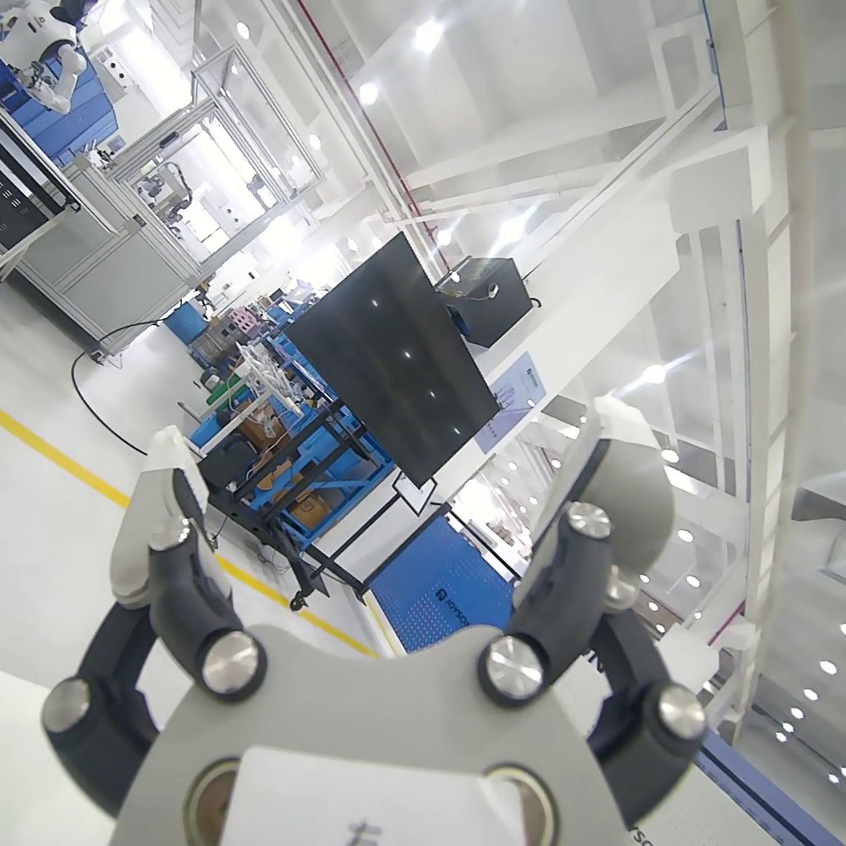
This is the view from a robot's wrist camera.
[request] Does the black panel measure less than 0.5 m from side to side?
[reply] No
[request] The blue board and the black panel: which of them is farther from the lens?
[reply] The blue board
